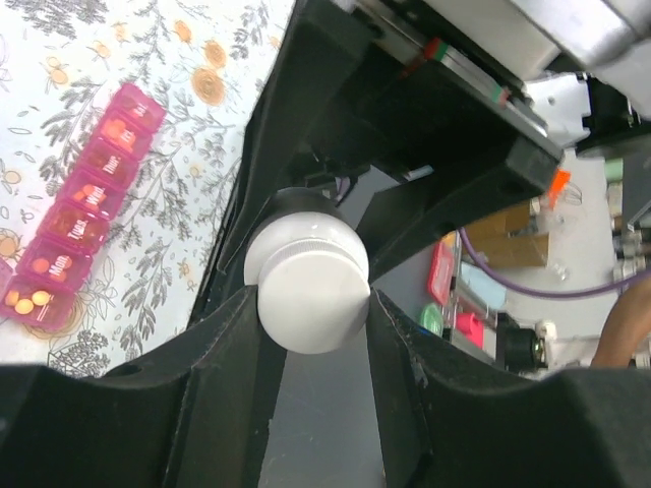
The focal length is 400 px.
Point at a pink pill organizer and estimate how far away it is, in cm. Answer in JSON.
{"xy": [53, 269], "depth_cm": 26.8}
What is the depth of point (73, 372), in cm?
29.0
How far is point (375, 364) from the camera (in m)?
0.12
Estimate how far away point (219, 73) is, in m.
0.42
